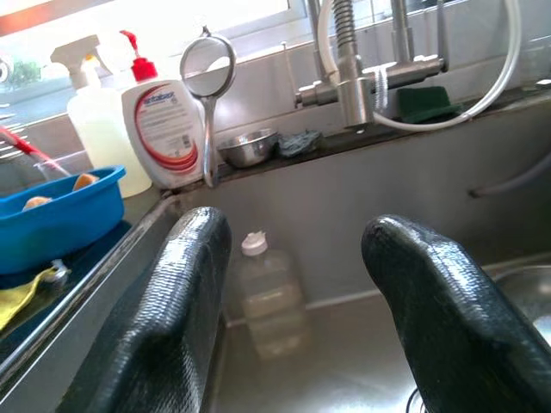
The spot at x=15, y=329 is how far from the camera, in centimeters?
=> 21.6 cm.
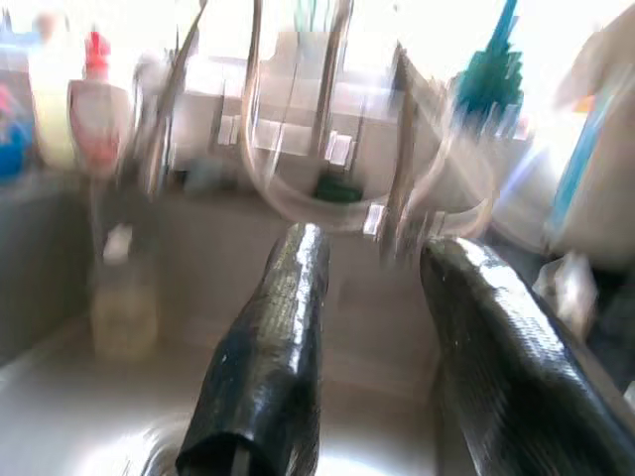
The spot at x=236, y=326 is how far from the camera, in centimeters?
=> 6.2 cm.
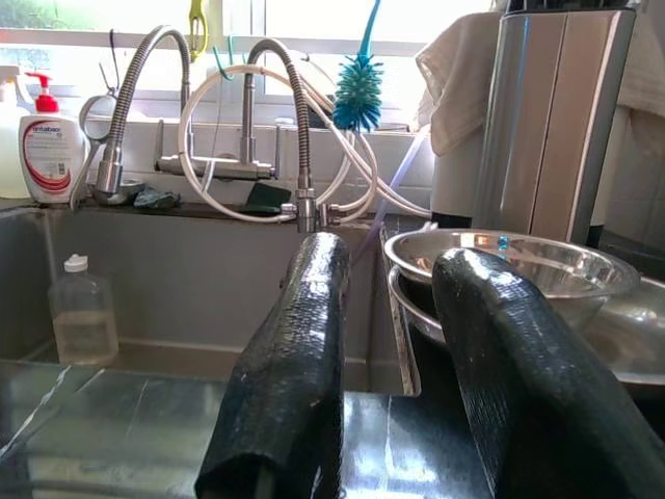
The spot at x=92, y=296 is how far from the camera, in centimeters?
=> 61.9 cm.
